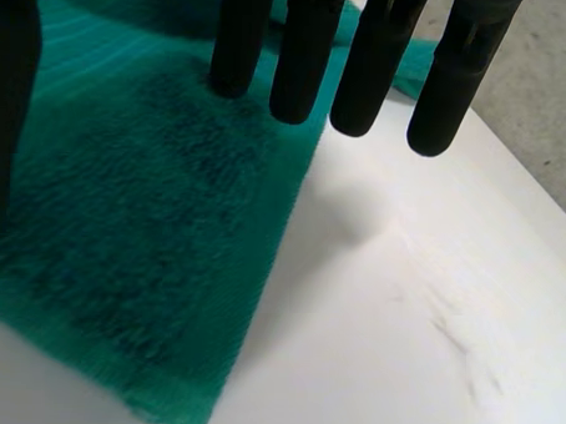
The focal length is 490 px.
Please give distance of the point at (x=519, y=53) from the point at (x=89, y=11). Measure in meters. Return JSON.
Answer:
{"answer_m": 0.468}
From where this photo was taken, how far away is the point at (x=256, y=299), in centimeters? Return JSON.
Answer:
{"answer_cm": 12.6}
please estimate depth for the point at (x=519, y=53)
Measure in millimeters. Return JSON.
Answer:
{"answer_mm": 502}
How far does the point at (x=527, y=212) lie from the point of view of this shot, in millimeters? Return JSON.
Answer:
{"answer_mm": 404}
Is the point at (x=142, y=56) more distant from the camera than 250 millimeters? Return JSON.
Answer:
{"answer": false}
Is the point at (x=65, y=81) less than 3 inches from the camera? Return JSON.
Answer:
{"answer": false}
